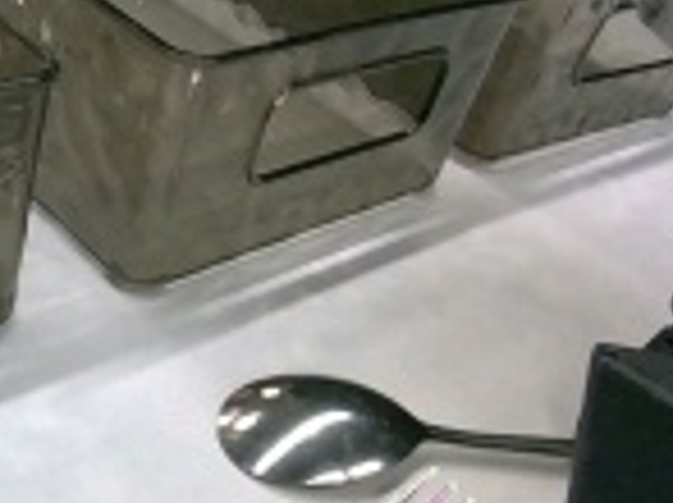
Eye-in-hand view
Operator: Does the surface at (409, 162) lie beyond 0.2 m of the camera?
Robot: yes
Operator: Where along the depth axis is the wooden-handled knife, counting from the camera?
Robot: not found
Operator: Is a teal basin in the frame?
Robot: no
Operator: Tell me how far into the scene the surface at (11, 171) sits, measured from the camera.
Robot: ~0.225 m
